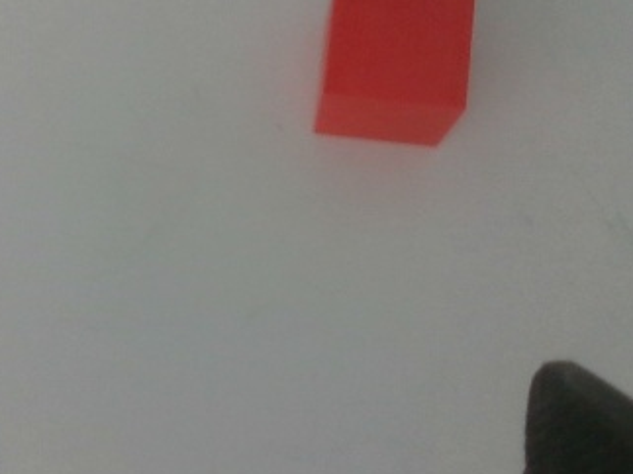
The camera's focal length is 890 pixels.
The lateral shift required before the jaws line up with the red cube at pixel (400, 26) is 5.4 cm to the right.
